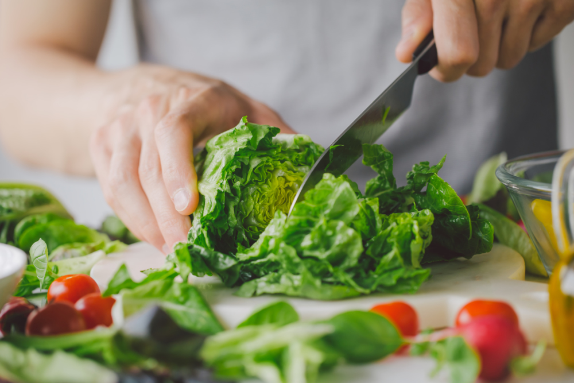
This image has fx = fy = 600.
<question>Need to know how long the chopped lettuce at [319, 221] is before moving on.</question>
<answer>Maybe 8.7 inches.</answer>
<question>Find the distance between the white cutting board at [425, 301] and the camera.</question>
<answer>It's about 15.8 inches away.</answer>
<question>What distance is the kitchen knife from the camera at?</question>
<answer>It's about 20.4 inches away.</answer>
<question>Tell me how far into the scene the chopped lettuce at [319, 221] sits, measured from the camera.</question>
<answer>It's about 16.3 inches away.</answer>
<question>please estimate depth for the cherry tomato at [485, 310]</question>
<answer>Around 14.1 inches.</answer>
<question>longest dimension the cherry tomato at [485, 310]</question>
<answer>Approximately 1.3 inches.</answer>
